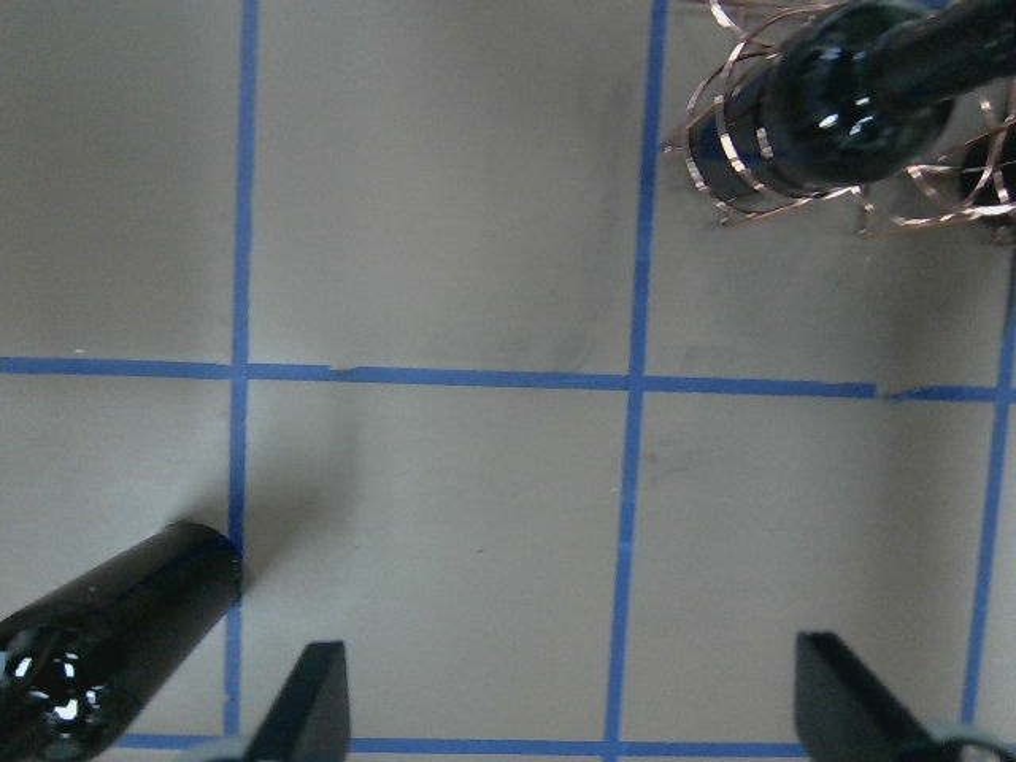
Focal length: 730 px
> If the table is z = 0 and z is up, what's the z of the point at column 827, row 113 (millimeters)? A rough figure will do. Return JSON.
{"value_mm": 165}
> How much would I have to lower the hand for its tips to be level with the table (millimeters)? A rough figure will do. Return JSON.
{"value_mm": 300}
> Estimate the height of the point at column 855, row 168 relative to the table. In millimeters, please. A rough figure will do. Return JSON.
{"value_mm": 151}
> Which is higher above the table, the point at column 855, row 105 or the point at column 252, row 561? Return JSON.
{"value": "point at column 855, row 105"}
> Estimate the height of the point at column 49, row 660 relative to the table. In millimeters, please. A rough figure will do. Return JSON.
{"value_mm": 163}
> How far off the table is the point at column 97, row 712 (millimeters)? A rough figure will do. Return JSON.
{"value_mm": 163}
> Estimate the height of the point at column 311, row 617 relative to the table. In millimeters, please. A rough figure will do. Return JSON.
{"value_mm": 0}
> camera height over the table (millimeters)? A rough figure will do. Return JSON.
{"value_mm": 453}
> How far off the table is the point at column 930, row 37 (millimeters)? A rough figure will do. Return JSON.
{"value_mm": 216}
